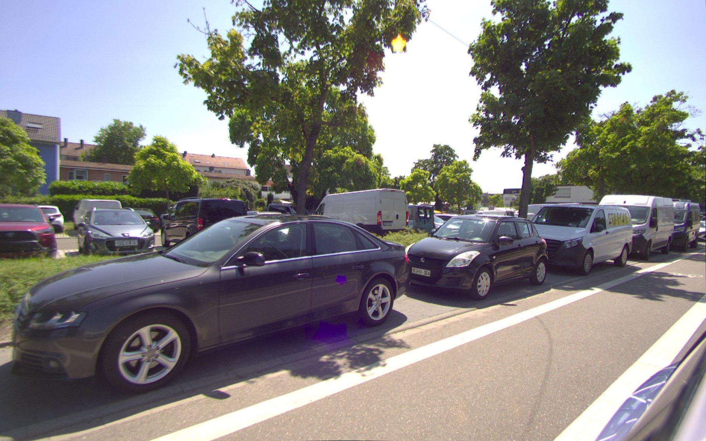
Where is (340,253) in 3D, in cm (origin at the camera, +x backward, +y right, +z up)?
(-455, -9, -44)

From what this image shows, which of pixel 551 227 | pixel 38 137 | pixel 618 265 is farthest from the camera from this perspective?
pixel 38 137

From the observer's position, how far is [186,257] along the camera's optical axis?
3844 millimetres

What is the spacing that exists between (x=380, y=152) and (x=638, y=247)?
2694cm

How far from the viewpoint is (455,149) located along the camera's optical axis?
6467 centimetres

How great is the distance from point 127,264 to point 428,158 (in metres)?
66.2

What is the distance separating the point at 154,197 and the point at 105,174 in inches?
1275

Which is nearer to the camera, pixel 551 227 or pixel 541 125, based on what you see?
pixel 551 227

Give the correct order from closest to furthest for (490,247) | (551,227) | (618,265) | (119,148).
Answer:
(490,247) → (551,227) → (618,265) → (119,148)

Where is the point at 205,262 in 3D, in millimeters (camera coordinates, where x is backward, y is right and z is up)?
(-3661, -1433, -443)

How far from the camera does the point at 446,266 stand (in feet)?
21.3

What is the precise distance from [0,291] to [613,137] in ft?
80.7

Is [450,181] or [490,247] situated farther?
[450,181]

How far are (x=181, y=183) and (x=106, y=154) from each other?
5421cm

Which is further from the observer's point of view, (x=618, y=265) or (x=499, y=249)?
(x=618, y=265)

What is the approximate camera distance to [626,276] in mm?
9491

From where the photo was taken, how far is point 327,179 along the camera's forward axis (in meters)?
30.3

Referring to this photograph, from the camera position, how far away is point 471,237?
856 cm

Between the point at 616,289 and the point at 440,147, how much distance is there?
193 feet

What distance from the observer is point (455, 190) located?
52143mm

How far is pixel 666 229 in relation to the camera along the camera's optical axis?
1522cm

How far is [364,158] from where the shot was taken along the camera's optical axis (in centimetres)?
3188

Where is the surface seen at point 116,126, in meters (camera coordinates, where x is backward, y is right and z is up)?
(-71.34, -45.22, 16.84)
